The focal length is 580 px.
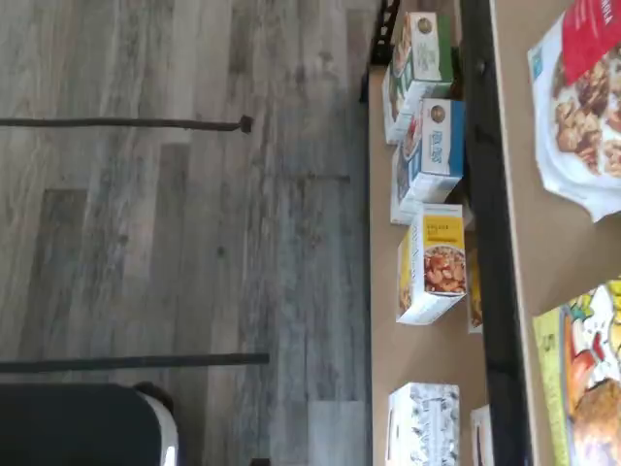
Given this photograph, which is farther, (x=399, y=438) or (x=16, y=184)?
(x=16, y=184)

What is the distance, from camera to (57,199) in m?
1.103

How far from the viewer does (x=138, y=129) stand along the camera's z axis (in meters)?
1.160

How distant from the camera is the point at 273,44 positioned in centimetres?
123.7

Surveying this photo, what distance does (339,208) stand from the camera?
111.2 cm

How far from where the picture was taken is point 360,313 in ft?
3.424

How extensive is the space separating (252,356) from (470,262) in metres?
0.400

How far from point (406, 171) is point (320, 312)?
29.6cm

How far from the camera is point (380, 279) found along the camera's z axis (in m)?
0.991

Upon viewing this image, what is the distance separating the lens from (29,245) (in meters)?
1.070

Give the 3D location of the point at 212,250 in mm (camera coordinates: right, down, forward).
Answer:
(-195, 13, 1075)

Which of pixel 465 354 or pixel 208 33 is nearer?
pixel 465 354

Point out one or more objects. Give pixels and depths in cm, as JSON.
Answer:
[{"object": "tan shelf board", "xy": [543, 252], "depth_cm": 32.7}, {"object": "green box", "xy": [572, 380], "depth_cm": 26.6}]

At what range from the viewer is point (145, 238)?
3.543ft

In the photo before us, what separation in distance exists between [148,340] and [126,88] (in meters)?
0.521

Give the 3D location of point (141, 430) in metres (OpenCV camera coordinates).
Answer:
(-0.197, 0.207, 0.652)

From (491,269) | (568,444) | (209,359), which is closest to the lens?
(568,444)

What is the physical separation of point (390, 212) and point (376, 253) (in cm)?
8.3
